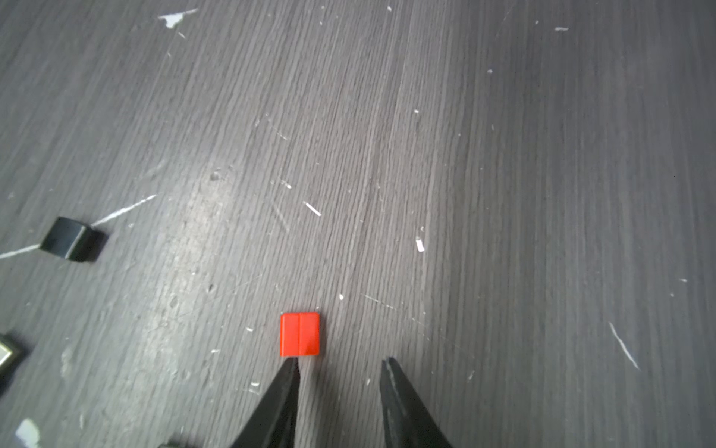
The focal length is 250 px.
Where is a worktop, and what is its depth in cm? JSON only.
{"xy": [503, 194], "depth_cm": 13.9}
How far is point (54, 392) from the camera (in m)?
0.10
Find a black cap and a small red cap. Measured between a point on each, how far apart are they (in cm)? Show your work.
Black cap: pixel (72, 244), depth ≈ 10.6 cm
Small red cap: pixel (299, 334), depth ≈ 11.0 cm
Offset in the image plane ≈ 10.3 cm
Depth offset = 11.0 − 10.6 = 0.4 cm
Straight-line distance = √(offset in the image plane² + depth offset²) = √(10.3² + 0.4²) = 10.3 cm
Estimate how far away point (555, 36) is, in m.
0.17
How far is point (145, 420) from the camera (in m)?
0.10
